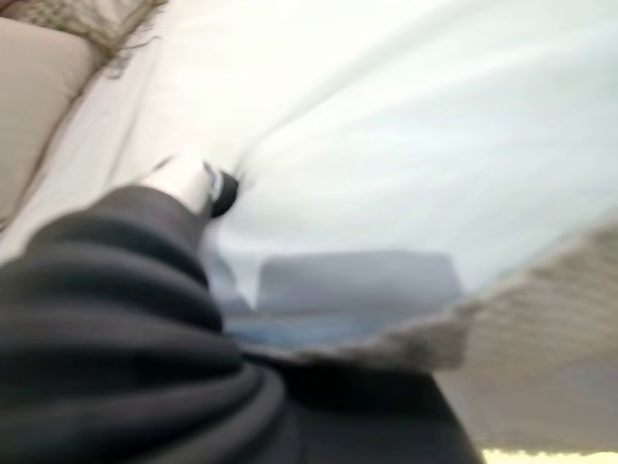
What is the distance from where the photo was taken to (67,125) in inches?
28.00

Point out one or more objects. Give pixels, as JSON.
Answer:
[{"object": "white cloth", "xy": [406, 145]}]

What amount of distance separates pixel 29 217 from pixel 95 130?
226 mm

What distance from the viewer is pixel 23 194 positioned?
2.014 feet

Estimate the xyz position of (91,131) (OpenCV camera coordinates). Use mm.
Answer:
(-424, -225, 648)

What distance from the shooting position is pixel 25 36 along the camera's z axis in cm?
77.2

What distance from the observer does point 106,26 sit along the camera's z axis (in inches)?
32.06

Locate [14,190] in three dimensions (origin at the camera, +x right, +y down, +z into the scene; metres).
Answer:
(-0.559, -0.088, 0.607)

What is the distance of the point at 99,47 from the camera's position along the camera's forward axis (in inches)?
32.73

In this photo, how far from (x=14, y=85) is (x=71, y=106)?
12.1 centimetres

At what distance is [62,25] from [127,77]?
1.179 ft

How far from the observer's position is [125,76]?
0.714m

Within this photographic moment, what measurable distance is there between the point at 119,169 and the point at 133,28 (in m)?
0.615

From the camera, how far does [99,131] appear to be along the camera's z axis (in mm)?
630

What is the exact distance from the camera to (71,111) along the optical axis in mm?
735
